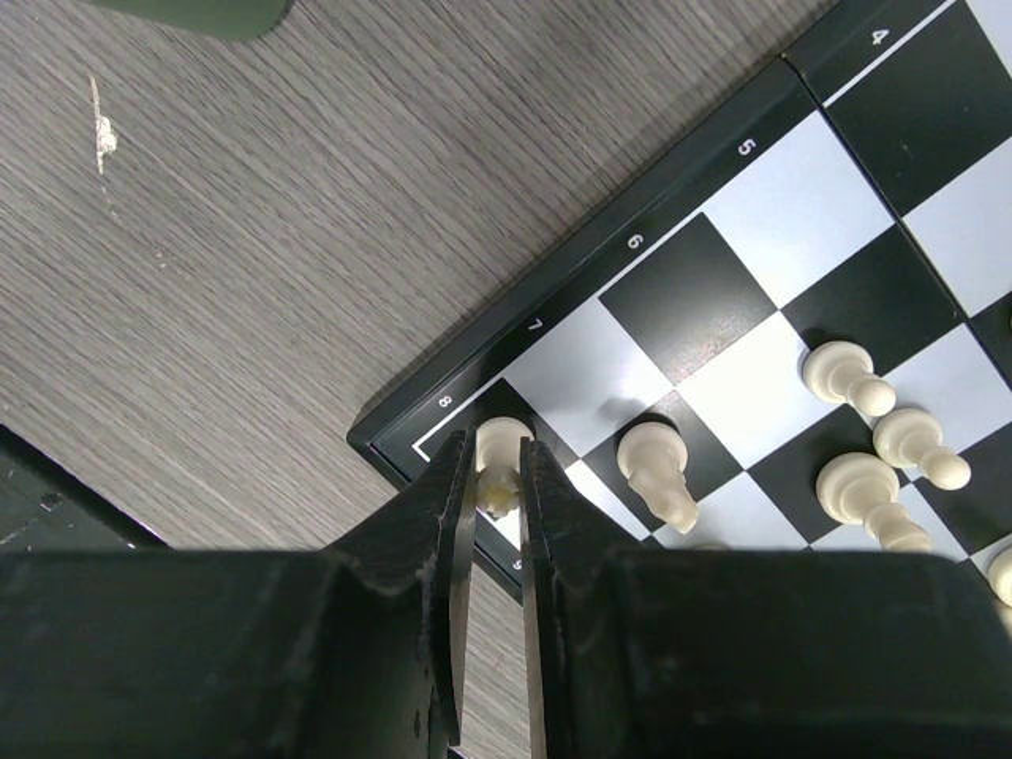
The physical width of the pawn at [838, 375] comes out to 1.4 cm.
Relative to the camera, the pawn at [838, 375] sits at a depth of 14.5 cm.
